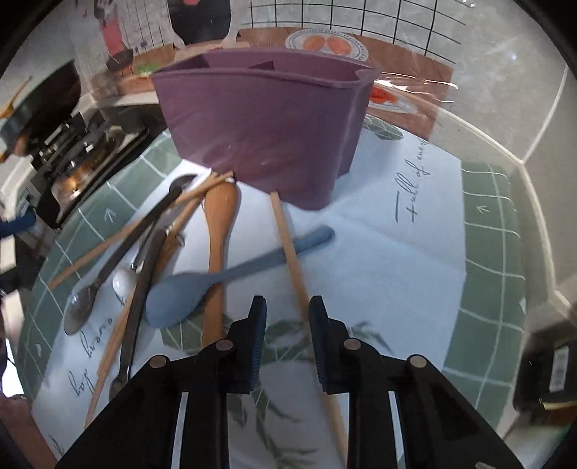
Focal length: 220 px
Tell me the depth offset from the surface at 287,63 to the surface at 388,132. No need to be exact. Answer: 9 centimeters behind.
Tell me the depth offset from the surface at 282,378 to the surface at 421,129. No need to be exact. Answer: 11 centimeters behind.
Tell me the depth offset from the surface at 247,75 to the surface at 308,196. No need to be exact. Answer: 6 centimeters behind.
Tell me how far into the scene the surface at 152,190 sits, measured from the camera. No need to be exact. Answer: Somewhere near 20 centimeters.
